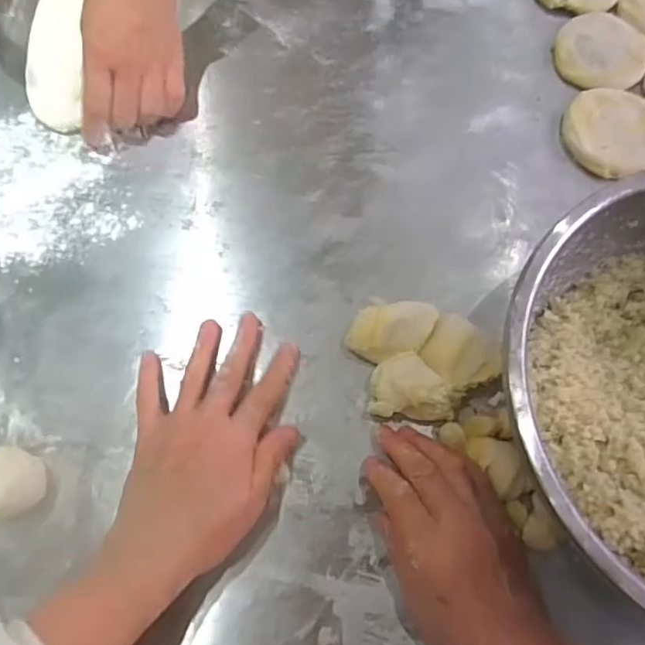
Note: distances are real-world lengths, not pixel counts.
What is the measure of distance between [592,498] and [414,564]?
0.112 m

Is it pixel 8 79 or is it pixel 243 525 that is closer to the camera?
pixel 243 525

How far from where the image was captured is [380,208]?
0.486 metres

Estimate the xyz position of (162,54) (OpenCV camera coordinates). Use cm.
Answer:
(-13.6, -22.8, 48.5)

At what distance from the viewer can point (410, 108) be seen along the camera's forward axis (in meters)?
0.515

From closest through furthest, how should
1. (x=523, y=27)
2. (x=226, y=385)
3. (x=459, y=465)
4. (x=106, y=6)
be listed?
(x=459, y=465) < (x=226, y=385) < (x=106, y=6) < (x=523, y=27)

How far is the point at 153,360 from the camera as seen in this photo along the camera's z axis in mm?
437

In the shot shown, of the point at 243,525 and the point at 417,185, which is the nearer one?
the point at 243,525

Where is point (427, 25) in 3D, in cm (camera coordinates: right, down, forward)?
(10.4, -29.4, 54.6)

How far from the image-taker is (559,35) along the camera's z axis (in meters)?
0.523

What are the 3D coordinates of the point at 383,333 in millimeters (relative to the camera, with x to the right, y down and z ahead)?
(44, 8, 402)

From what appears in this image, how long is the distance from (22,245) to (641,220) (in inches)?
19.12

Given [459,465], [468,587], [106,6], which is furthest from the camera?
[106,6]

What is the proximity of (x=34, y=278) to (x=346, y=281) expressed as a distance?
25.4 centimetres

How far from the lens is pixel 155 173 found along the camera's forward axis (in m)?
0.507

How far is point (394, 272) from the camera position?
1.526ft

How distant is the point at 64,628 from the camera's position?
12.39 inches

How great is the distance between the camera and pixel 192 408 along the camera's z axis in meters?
0.405

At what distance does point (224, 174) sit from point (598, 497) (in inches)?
15.18

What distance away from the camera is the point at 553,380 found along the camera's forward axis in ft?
1.229

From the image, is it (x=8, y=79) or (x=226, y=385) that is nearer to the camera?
(x=226, y=385)

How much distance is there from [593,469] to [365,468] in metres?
0.152

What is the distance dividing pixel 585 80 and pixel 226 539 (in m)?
0.490
